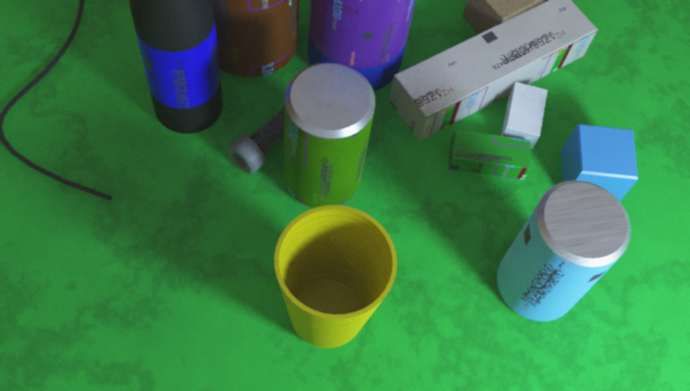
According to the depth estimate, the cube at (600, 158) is 67.3cm from the camera.
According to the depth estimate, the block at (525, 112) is 71.8cm from the camera.
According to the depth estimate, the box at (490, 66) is 71.6cm from the camera.
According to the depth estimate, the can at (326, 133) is 57.9cm from the camera.
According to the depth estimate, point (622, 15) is 80.9cm from the camera.
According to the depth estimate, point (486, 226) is 69.0cm from the camera.
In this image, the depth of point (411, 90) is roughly 69.8cm.
